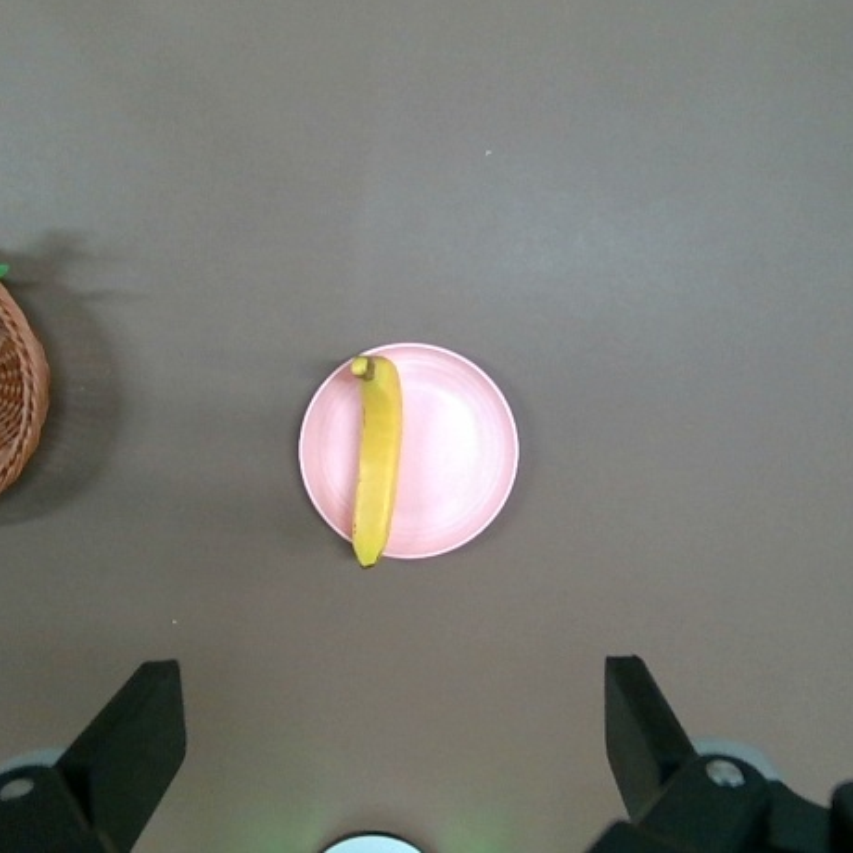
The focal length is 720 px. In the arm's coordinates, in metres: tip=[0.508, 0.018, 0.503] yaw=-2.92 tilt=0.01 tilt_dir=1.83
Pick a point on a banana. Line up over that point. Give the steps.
Banana: pixel (373, 369)
Where the gripper would land: (424, 409)
Offset right in the image ≈ -0.041 m
Offset up in the image ≈ 0.040 m
Image right, in the arm's axes = (cos(yaw), sin(yaw)) = (cos(-2.92), sin(-2.92)) = (-0.976, -0.220)
Image up, in the arm's axes = (-sin(yaw), cos(yaw)) = (0.220, -0.976)
Move = offset right × image right + offset up × image up = -0.041 × (-0.976, -0.220) + 0.040 × (0.220, -0.976) = (0.049, -0.030) m
Target = tip + move = (0.508, 0.018) + (0.049, -0.030) = (0.557, -0.012) m
Distance to move = √(0.049² + (-0.030)²) = 0.057 m
Lined up before moving (within 0.02 m)? 0.057 ≥ 0.02, so no
